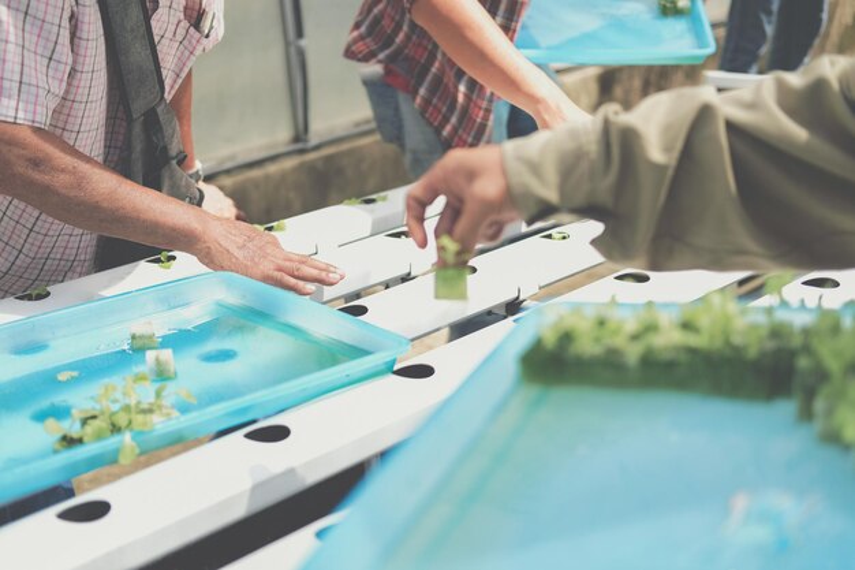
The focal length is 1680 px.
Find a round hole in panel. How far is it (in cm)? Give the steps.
Location: (85, 511)
Endpoints: (58, 517), (111, 507)
Apparent span = √((111 - 58)² + (517 - 507)²) = 54 px
True span ≈ 5.0 cm
Distance = focal length × true span / apparent span = 1680 × 5.0 / 54 = 155.6 cm
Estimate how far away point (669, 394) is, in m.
1.456
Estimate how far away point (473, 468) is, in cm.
139.4
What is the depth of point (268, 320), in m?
1.875
